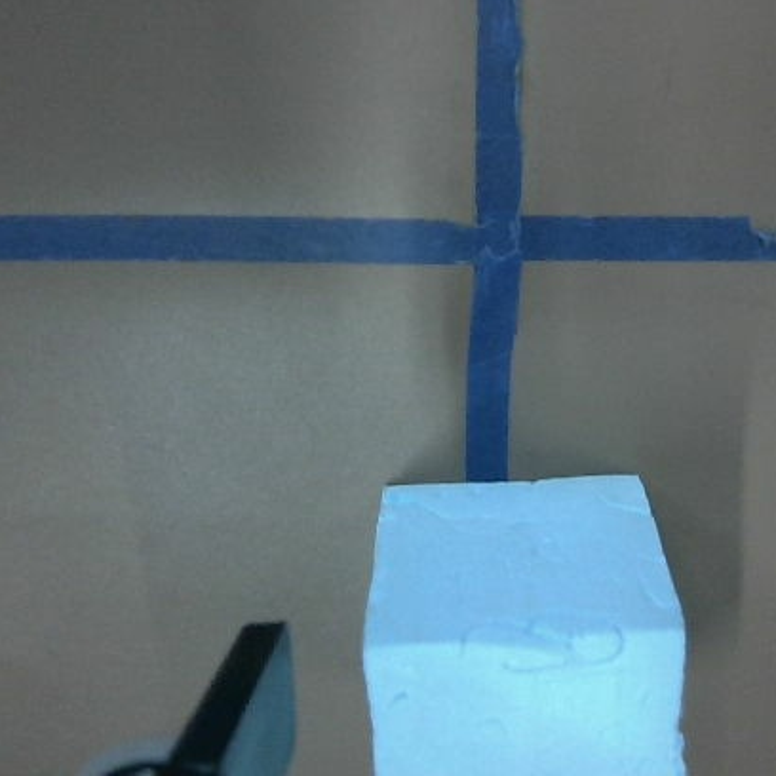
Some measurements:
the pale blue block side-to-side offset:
Left 5 millimetres
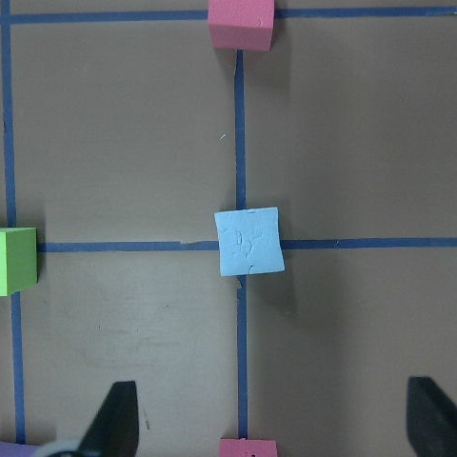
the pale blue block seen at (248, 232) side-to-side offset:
Left 2 millimetres
